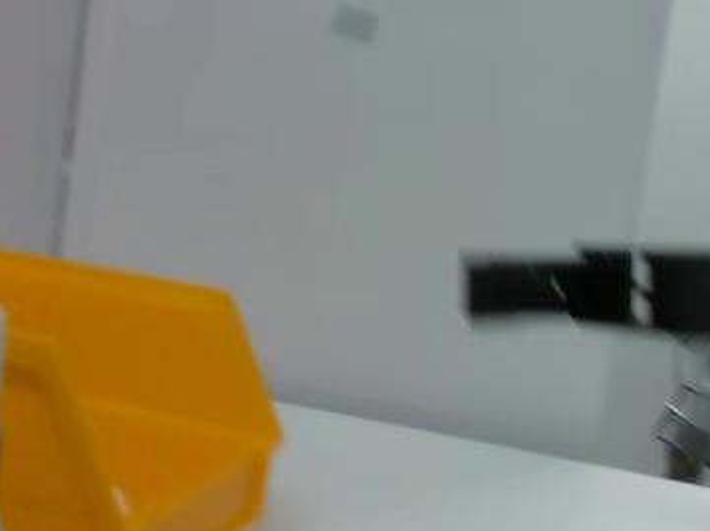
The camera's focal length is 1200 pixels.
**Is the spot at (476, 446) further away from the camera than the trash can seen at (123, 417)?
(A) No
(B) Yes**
B

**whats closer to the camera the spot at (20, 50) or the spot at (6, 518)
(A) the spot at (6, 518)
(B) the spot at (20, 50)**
A

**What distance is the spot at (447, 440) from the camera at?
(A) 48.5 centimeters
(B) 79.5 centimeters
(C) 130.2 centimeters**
B

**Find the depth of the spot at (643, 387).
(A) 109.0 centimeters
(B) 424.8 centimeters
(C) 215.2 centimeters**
C

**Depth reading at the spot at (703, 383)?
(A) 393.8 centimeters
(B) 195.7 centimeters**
B

